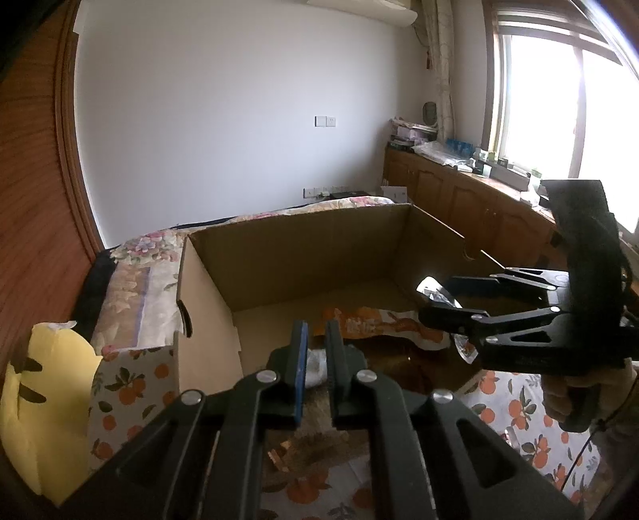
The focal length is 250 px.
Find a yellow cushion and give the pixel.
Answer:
(37, 403)

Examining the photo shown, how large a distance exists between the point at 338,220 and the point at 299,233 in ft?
0.170

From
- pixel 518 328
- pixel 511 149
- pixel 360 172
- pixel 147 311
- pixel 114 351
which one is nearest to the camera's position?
pixel 518 328

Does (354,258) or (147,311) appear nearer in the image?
(354,258)

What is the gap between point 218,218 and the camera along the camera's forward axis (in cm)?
183.1

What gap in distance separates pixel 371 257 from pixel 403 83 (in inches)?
85.66

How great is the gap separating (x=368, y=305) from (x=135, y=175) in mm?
1894

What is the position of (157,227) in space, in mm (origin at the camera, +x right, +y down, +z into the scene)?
(-1279, -306, 1658)

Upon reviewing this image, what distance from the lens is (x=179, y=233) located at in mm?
985

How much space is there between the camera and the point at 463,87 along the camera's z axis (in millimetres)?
1325

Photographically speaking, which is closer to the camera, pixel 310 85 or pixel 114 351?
pixel 114 351

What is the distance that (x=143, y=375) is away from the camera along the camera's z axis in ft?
0.719

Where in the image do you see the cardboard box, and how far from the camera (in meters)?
(302,256), 0.311 meters

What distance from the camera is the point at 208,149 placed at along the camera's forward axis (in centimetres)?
150.8

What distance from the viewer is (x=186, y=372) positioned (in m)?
0.122

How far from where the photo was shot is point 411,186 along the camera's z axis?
180.3cm

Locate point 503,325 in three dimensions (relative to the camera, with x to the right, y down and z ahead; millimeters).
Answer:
(115, 37, 116)

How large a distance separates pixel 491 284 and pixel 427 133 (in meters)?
2.047

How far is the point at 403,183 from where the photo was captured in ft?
6.176
